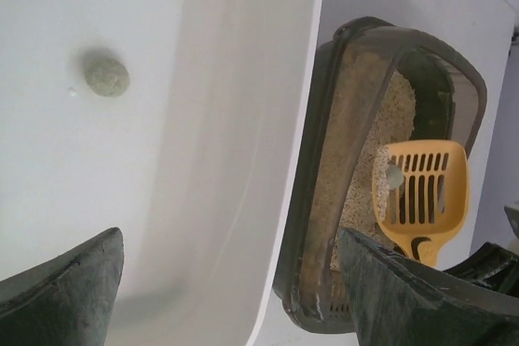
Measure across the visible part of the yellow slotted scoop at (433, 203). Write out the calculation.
Actual span: about 10.3 cm
Edges: (373, 203), (468, 203)
Span in the image = 468 - 373 = 95 px
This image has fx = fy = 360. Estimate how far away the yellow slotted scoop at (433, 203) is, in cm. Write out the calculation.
Depth = focal length * actual span / span in the image = 360 * 10.3 / 95 = 39.0 cm
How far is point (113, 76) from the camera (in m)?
0.287
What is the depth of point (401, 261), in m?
0.104
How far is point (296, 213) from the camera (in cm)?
37.2
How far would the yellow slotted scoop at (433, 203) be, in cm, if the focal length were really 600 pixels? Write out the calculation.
Depth = focal length * actual span / span in the image = 600 * 10.3 / 95 = 65.1 cm
